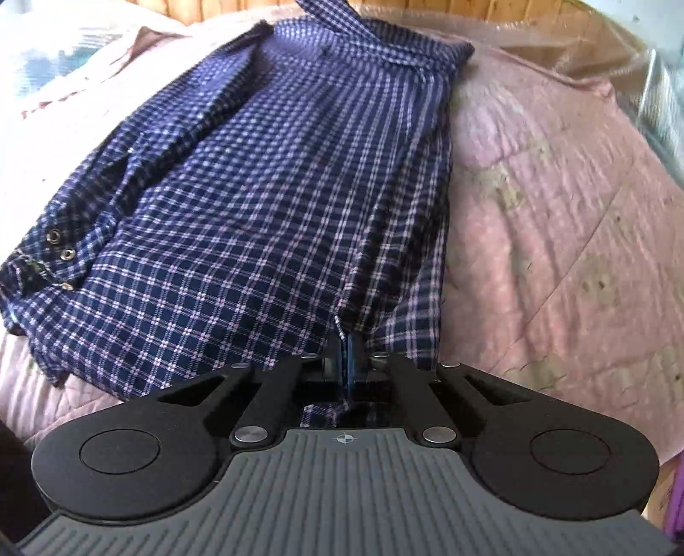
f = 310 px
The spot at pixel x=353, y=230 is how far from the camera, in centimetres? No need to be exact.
22
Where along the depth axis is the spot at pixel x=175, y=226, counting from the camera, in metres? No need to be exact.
0.21
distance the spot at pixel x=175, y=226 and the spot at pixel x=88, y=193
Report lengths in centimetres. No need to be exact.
13
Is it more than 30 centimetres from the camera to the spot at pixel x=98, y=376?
No.
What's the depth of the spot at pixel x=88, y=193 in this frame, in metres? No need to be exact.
0.23
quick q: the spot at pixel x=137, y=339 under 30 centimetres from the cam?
Yes.
